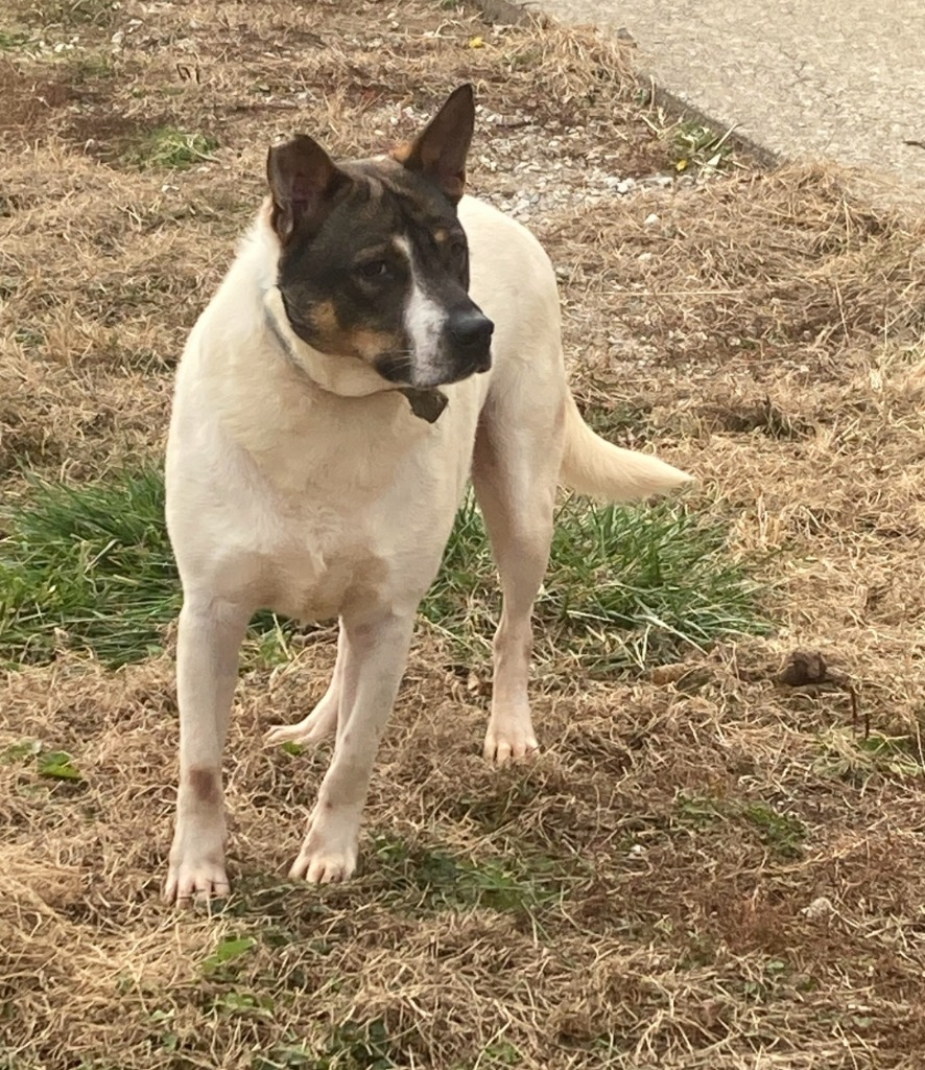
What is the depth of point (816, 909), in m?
3.323
